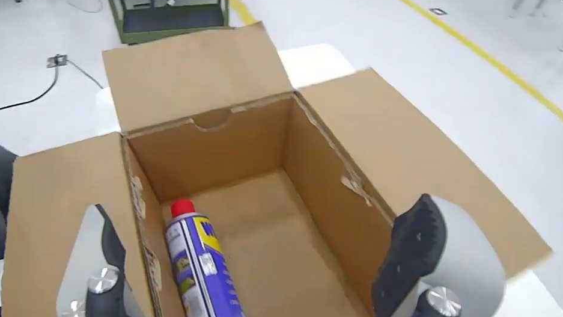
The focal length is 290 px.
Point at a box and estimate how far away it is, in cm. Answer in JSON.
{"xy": [300, 181], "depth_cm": 45.7}
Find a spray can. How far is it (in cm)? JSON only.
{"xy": [204, 283], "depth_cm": 33.1}
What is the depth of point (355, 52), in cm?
193.2
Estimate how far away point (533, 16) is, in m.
2.535
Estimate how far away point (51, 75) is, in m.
1.535
